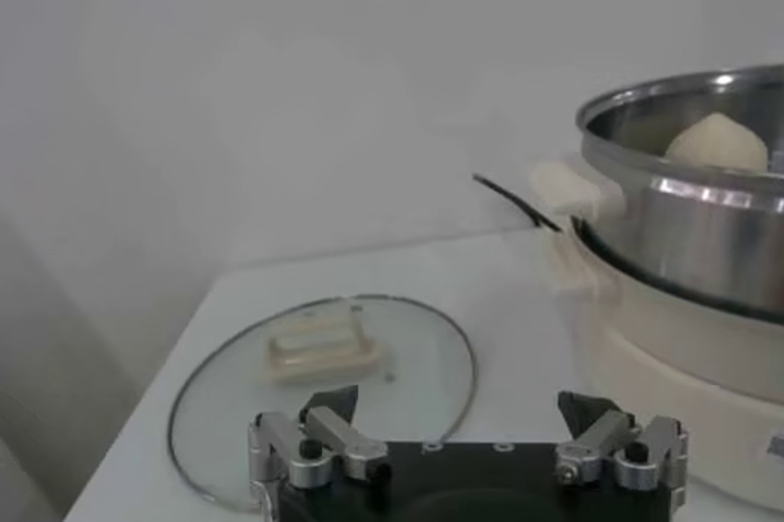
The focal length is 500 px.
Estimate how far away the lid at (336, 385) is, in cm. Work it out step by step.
True size ~ 27.0 cm
Opposite edges: (169, 448), (465, 337)
Apparent size = sqrt((465 - 169)**2 + (448 - 337)**2) = 316 px
Distance = focal length * true size / apparent size = 500 * 27.0 / 316 = 42.7 cm
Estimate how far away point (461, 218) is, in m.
0.658
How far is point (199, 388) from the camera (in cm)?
45.8
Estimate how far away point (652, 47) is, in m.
0.566
